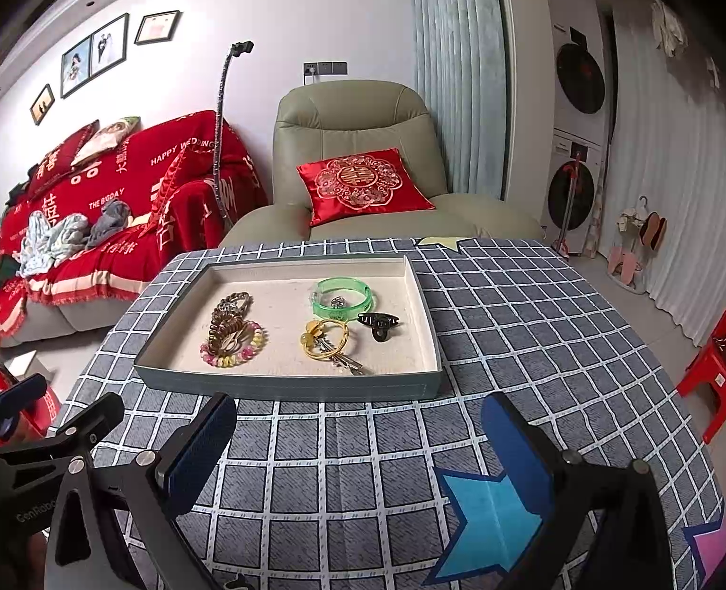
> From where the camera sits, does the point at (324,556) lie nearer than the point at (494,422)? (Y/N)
N
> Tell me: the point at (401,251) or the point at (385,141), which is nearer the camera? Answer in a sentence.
From the camera's viewpoint, the closer of the point at (401,251) and the point at (385,141) is the point at (401,251).
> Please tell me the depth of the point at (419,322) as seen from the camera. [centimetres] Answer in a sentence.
The camera's distance to the point at (419,322) comes out to 30.7 centimetres.
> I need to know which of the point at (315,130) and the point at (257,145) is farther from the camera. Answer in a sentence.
Depth comparison of the point at (315,130) and the point at (257,145): the farther is the point at (257,145).
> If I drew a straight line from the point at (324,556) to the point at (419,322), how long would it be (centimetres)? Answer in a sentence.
Taking depth into account, the point at (324,556) and the point at (419,322) are 23.9 centimetres apart.
